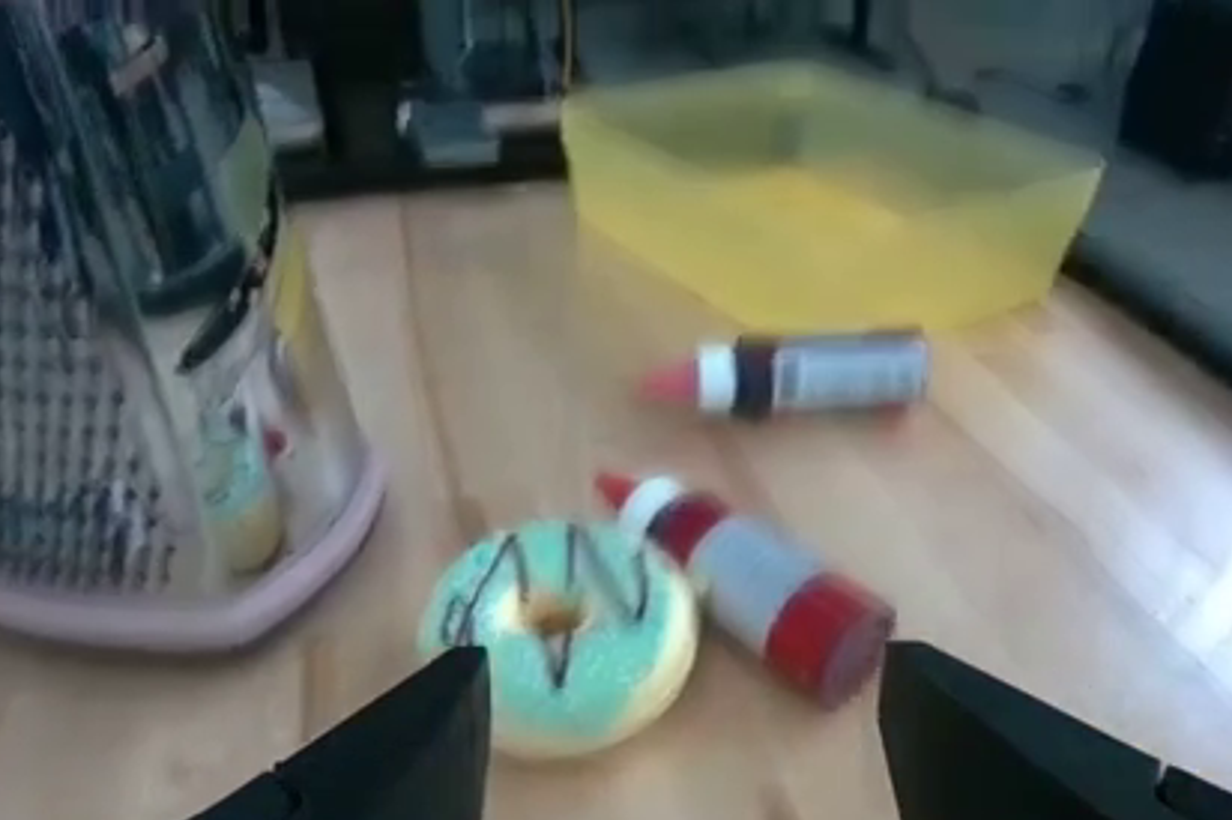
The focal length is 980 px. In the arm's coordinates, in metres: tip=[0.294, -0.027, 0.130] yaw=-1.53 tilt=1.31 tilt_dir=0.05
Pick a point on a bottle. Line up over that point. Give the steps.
Bottle: at (764, 375)
Going straight down, the gripper lands: below the picture
Gap right in the picture ~ 0.045 m
Gap up in the picture ~ 0.288 m
Picture right, in the arm's axes = (cos(yaw), sin(yaw)) = (cos(-1.53), sin(-1.53)) = (0.041, -0.999)
Picture up, in the arm's axes = (-sin(yaw), cos(yaw)) = (0.999, 0.041)
Move = gap right * picture right + gap up * picture up = 0.045 * (0.041, -0.999) + 0.288 * (0.999, 0.041) = (0.290, -0.033) m
New position = tip + move = (0.294, -0.027) + (0.290, -0.033) = (0.584, -0.060) m
Distance to move = sqrt(0.290**2 + (-0.033)**2) = 0.292 m
Lined up already (within 0.02 m)? 0.292 >= 0.02, so no
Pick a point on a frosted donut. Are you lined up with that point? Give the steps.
Frosted donut: at (566, 597)
Going straight down, the gripper lands: below the picture
Gap right in the picture ~ -0.031 m
Gap up in the picture ~ 0.150 m
Picture right, in the arm's axes = (cos(yaw), sin(yaw)) = (cos(-1.53), sin(-1.53)) = (0.041, -0.999)
Picture up, in the arm's axes = (-sin(yaw), cos(yaw)) = (0.999, 0.041)
Move = gap right * picture right + gap up * picture up = -0.031 * (0.041, -0.999) + 0.150 * (0.999, 0.041) = (0.149, 0.037) m
New position = tip + move = (0.294, -0.027) + (0.149, 0.037) = (0.443, 0.010) m
Distance to move = sqrt(0.149**2 + 0.037**2) = 0.154 m
Lined up (within 0.02 m)? 0.154 >= 0.02, so no
